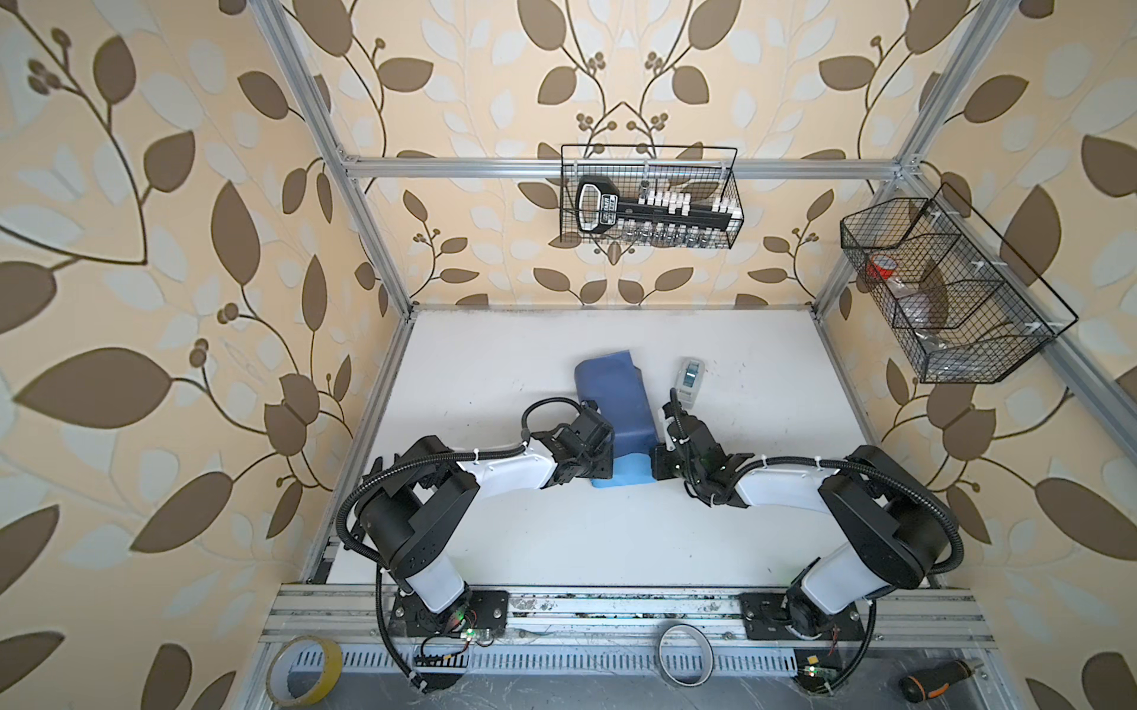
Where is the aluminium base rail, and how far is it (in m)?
(623, 617), 0.764 m
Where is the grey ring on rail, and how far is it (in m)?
(686, 654), 0.722 m
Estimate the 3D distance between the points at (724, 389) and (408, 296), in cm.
90.2
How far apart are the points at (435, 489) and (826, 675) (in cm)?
71.0
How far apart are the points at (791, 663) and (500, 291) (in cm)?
102.8
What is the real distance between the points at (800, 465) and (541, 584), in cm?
50.5
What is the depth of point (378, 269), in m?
1.132
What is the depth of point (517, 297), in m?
1.246
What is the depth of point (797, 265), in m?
1.154
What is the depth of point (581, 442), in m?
0.709
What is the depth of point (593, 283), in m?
1.200
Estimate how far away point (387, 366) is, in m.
1.166
